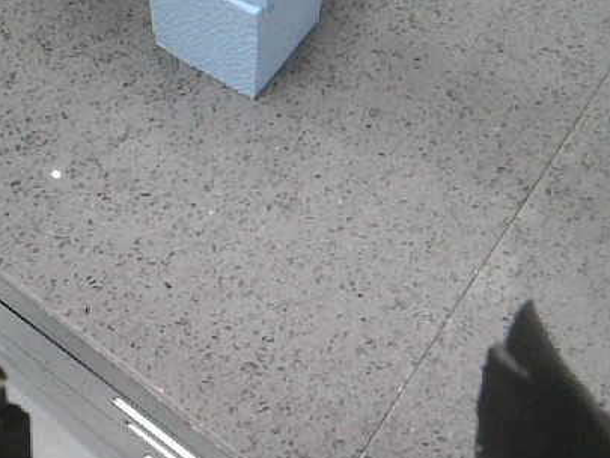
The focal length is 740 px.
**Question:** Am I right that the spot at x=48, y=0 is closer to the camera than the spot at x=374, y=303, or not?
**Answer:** No.

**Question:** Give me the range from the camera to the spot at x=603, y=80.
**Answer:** About 15.0 inches.

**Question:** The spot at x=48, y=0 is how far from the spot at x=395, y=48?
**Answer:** Around 7.1 inches.

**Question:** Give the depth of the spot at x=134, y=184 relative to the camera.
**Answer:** About 13.0 inches.

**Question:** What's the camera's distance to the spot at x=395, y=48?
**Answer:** Roughly 14.9 inches from the viewpoint.

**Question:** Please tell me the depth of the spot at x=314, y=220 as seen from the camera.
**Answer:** It's 13.0 inches away.

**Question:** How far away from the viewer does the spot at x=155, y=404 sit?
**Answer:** Looks like 11.8 inches.

